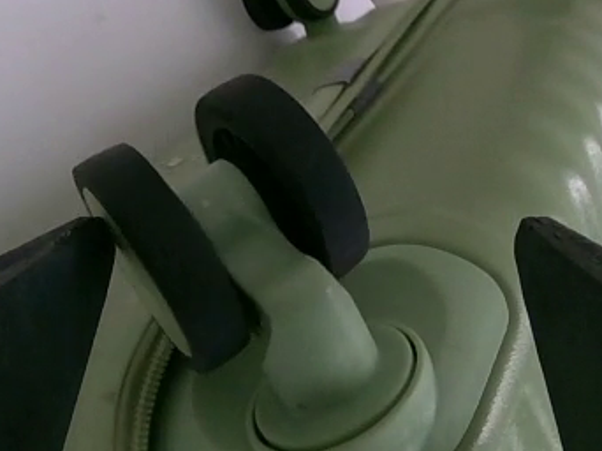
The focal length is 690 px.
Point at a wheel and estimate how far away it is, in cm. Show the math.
Location: (252, 125)
Edge pixels: (263, 196), (324, 135)
Size in the image = sqrt((324 - 263)^2 + (196 - 135)^2) = 86 px
Physical size: about 1.9 cm
Distance = focal length * physical size / size in the image = 690 * 1.9 / 86 = 15.2 cm
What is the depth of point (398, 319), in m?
0.184
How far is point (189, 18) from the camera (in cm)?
40.7
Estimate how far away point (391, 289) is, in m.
0.194
